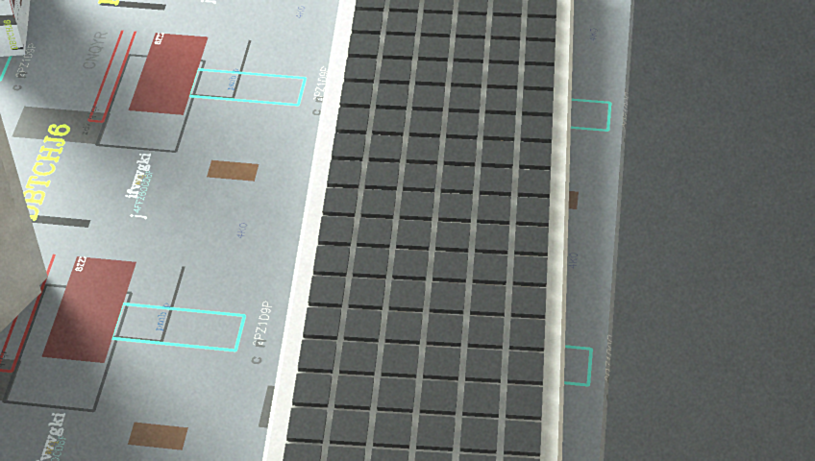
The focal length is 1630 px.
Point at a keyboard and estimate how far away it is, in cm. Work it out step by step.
Pixel: (433, 239)
Endpoints: (302, 227), (567, 234)
Size in pixels = sqrt((567 - 302)^2 + (234 - 227)^2) = 265 px
Real size ≈ 12.9 cm
Distance from the camera = focal length * real size / size in pixels = 1630 * 12.9 / 265 = 79.3 cm
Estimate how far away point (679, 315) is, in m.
1.719
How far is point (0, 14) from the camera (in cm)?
88.0
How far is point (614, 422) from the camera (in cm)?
163.1
